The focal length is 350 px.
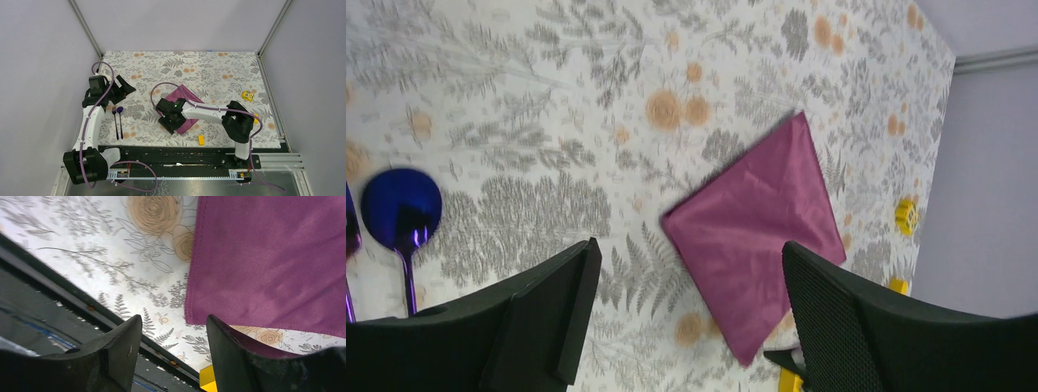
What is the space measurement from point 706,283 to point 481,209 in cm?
24.0

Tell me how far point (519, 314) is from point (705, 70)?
1.090 ft

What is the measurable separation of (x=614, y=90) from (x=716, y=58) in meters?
0.13

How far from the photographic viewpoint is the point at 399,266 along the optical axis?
0.23 metres

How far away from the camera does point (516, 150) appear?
26.6cm

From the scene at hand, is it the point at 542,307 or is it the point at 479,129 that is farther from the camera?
the point at 479,129

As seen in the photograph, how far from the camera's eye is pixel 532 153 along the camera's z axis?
273 millimetres

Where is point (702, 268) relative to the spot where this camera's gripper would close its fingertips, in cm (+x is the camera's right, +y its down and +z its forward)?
(1.2, 5.7, 24.2)

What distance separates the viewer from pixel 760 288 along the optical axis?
459 mm

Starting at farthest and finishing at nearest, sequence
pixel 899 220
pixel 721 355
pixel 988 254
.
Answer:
pixel 988 254, pixel 899 220, pixel 721 355

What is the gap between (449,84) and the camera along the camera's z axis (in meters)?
0.24

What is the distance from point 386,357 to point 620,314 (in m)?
0.30

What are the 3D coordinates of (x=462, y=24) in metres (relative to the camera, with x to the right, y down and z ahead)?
(-0.157, -0.120, 0.236)

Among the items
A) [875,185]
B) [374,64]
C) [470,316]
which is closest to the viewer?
[470,316]

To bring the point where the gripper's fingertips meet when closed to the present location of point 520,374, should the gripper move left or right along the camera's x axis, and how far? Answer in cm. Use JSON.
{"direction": "left", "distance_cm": 3.9}

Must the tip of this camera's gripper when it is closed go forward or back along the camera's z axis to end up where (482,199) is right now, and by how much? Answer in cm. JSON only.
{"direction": "forward", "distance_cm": 10.6}

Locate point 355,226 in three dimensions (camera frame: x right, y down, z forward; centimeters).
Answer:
(-20.4, 1.6, 21.0)

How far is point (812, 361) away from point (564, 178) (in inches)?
9.48

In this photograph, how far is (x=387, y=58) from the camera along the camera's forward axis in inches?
8.50

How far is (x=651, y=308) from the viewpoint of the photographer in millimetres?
358

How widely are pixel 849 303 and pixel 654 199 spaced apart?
27.4cm

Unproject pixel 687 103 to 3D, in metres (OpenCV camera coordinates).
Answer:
(-0.006, -0.097, 0.357)

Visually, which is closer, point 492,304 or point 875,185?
point 492,304

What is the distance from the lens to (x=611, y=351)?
33.6 centimetres

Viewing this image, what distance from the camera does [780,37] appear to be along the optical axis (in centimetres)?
43.1

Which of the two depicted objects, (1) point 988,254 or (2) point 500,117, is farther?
(1) point 988,254

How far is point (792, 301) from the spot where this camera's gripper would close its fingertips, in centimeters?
4.7
